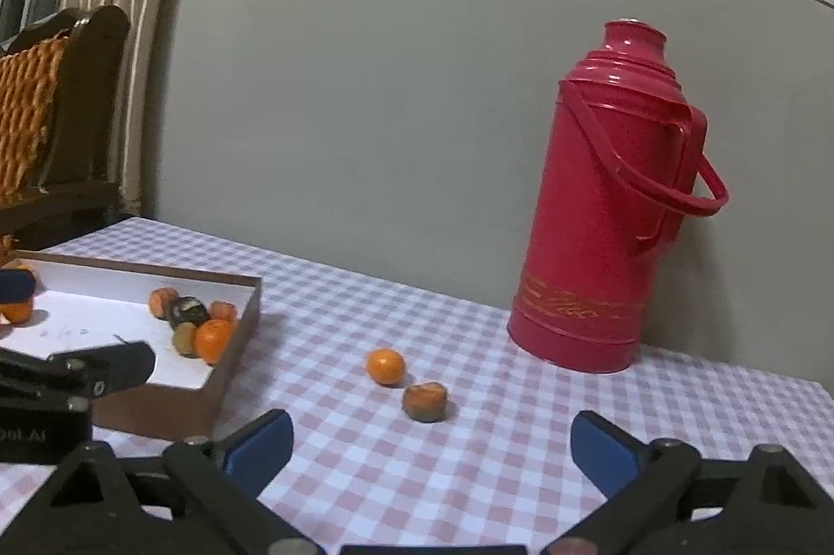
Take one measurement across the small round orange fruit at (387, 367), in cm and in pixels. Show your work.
True span ≈ 3.4 cm
Edge pixels: (367, 357), (404, 376)
Span in the image = √((404 - 367)² + (376 - 357)²) = 42 px
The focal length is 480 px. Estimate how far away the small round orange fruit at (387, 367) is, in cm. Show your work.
Depth = focal length · true span / span in the image = 480 · 3.4 / 42 = 38.9 cm
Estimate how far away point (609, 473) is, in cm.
11.3
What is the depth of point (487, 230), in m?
0.63
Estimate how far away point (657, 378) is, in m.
0.49
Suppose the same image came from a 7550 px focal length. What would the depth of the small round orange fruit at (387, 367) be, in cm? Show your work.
Depth = focal length · true span / span in the image = 7550 · 3.4 / 42 = 611.2 cm
